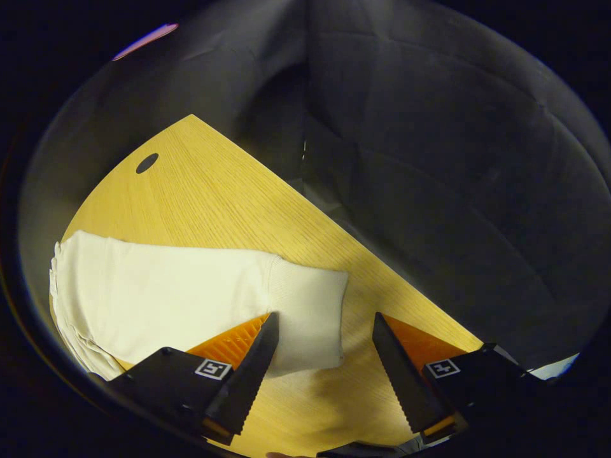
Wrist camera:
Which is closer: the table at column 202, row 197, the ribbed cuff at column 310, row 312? The ribbed cuff, by the look of it.
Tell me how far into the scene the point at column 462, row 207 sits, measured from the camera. It's roughly 32.5 centimeters from the lens.
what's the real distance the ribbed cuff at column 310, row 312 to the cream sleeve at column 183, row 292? That's roughly 11.8 centimeters.
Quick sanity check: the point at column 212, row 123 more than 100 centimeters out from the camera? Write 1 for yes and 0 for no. 0
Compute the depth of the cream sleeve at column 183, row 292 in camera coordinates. Estimated at 15.6 centimeters.
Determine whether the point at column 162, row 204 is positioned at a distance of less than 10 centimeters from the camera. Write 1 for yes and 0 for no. 0
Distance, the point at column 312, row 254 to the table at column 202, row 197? Roughly 14.9 centimeters.
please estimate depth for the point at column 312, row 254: Looks like 16.7 centimeters.
